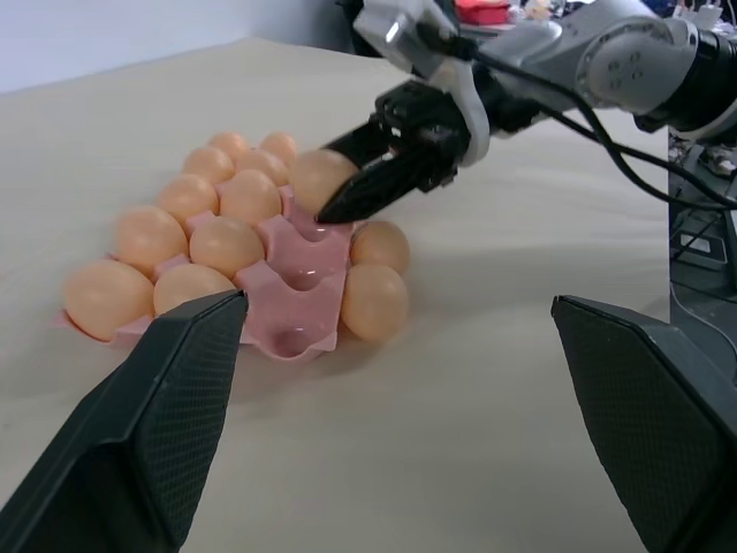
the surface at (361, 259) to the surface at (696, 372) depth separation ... 0.213 meters.
